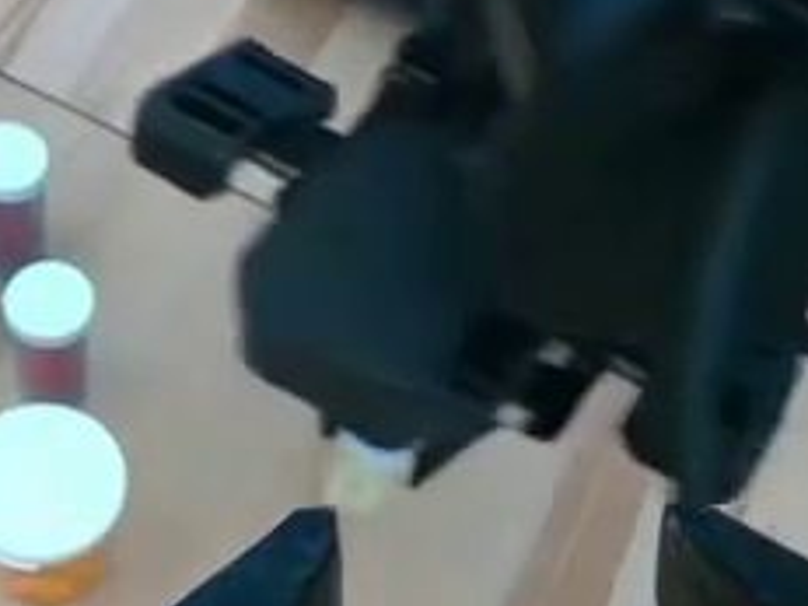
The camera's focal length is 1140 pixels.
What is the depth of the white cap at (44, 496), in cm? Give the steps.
Physical size ≈ 4.6 cm
Opposite edges: (15, 408), (66, 561)
Size in pixels = √((66 - 15)² + (561 - 408)²) = 161 px
Depth = focal length × physical size / size in pixels = 1140 × 4.6 / 161 = 32.6 cm
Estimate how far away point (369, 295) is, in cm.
22.8
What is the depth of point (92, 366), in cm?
39.8
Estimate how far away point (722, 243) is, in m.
0.167
